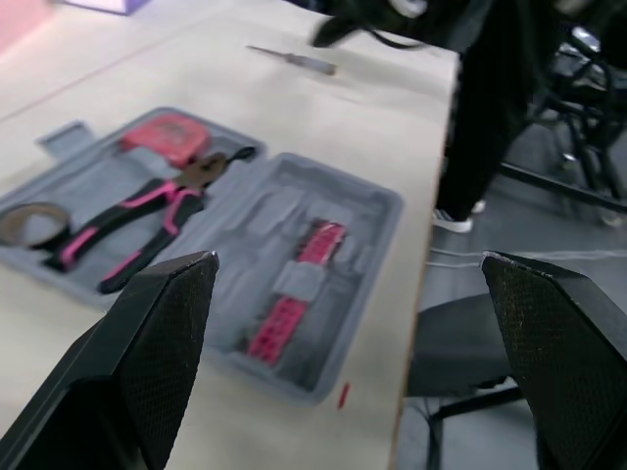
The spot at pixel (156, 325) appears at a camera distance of 6 cm.
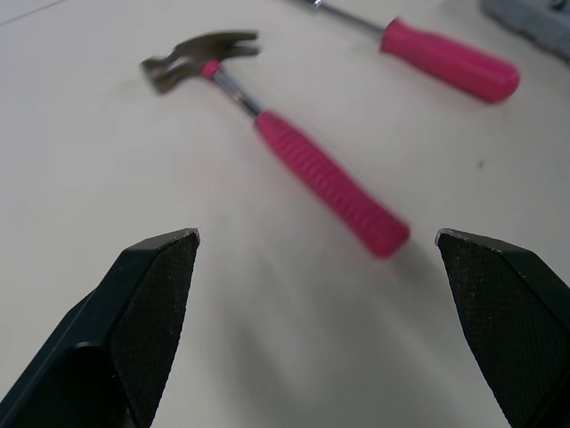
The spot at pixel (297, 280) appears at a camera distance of 16 cm.
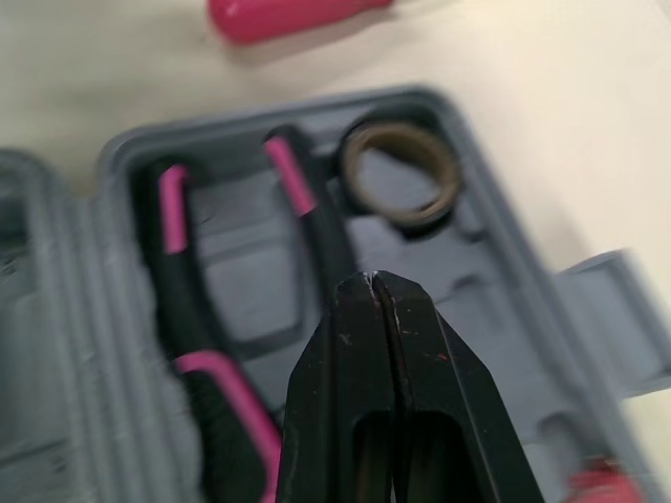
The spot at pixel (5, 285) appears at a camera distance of 11 cm.
